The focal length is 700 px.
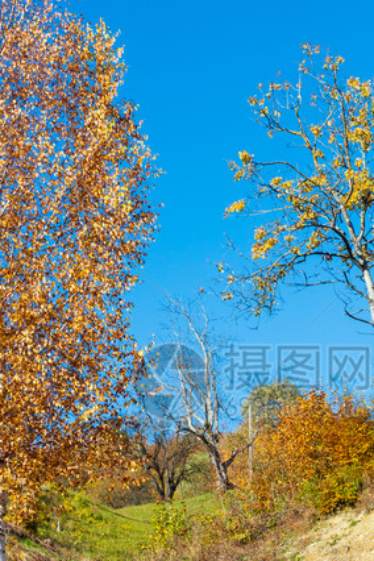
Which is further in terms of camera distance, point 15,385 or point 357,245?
point 357,245

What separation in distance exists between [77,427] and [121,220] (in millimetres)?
3143

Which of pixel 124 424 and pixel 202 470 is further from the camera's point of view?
pixel 202 470

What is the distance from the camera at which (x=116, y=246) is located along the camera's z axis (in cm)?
1065

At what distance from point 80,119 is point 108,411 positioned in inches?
186

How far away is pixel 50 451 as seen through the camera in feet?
31.9

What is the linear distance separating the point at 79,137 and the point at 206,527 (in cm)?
1817

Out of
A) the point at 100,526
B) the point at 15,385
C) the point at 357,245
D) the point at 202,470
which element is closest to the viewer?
the point at 15,385

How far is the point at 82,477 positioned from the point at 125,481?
2.04 feet

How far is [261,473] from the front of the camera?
27.9 metres

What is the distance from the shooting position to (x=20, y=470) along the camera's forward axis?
9.49 meters

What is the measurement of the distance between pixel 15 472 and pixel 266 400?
43.0 metres

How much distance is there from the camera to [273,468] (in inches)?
1066

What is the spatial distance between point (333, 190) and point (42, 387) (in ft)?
54.2

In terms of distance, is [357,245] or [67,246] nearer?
[67,246]

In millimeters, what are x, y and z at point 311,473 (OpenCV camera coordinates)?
(4131, 6428, 22302)

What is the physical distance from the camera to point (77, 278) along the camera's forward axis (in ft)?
33.3

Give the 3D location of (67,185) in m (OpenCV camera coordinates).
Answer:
(-1.74, -1.36, 10.91)

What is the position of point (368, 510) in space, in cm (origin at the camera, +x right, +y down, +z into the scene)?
(525, 668, 1919)

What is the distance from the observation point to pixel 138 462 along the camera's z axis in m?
10.1

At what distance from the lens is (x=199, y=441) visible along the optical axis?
38.9 metres

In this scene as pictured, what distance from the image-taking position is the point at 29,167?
11.2m

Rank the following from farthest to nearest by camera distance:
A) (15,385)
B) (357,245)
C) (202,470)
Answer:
1. (202,470)
2. (357,245)
3. (15,385)
